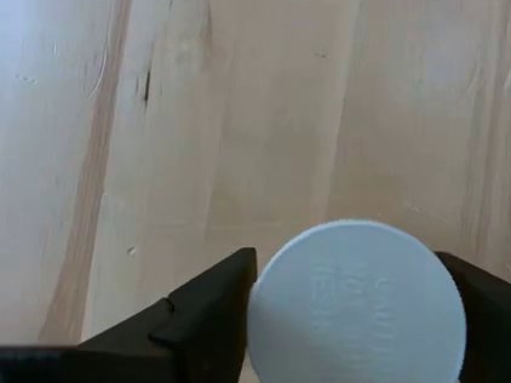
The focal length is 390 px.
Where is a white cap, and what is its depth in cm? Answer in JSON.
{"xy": [356, 320], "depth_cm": 7.8}
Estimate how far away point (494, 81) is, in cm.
14.0
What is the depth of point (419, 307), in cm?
7.8
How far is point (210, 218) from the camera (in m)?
0.149
